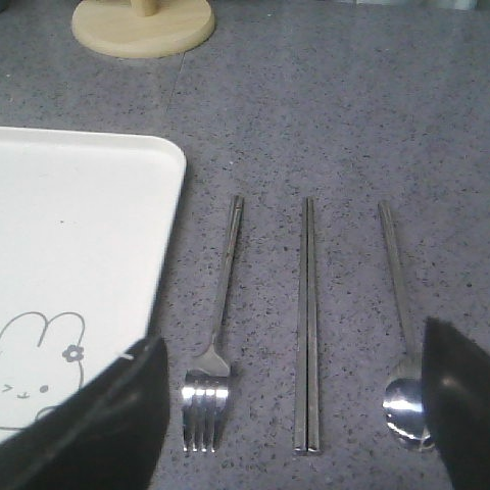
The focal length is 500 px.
Distance from the fingertips to the spoon: 7.4 inches.
